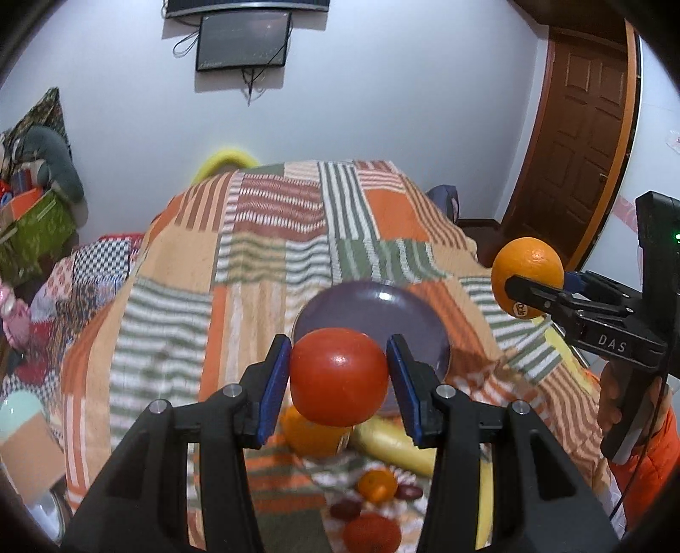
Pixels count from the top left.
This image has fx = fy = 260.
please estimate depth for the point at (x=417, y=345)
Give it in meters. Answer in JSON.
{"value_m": 0.318}
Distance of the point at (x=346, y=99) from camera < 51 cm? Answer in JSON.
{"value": false}
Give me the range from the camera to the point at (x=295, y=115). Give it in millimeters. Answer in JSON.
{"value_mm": 1087}
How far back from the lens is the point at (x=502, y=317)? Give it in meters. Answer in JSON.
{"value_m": 0.372}
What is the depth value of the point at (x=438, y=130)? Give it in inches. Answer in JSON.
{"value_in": 53.9}
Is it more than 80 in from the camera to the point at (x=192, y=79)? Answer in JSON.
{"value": false}
